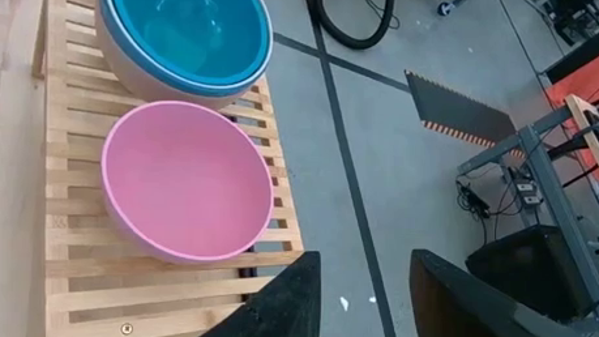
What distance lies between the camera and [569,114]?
2240 millimetres

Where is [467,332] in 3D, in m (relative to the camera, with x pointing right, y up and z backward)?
(0.029, -0.028, -0.069)

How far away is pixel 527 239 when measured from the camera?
6.918 ft

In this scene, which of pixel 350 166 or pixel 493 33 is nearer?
pixel 350 166

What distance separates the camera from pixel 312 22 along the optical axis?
261.7 cm

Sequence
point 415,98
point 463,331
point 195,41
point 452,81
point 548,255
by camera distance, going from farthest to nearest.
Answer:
point 452,81
point 415,98
point 548,255
point 195,41
point 463,331

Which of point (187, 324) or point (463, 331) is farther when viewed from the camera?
point (187, 324)

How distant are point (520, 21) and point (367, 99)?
3.785m

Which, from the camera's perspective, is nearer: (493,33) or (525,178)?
(525,178)

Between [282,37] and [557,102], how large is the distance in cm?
358.5

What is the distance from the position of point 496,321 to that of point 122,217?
27.8 cm

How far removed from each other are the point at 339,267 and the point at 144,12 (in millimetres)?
1549

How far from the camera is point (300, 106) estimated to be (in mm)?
2192

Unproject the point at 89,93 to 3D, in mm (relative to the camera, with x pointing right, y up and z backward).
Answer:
(-204, 73, -426)

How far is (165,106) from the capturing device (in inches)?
13.81

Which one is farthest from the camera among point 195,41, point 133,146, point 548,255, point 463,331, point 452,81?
point 452,81

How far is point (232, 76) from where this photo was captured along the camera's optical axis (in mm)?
427

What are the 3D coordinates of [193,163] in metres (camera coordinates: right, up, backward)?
(-0.096, 0.004, -0.390)

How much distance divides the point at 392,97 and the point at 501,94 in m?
1.675

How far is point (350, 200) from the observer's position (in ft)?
6.791

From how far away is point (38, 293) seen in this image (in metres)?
0.462

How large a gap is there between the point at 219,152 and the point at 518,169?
8.837 feet

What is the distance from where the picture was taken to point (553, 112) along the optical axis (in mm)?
2320
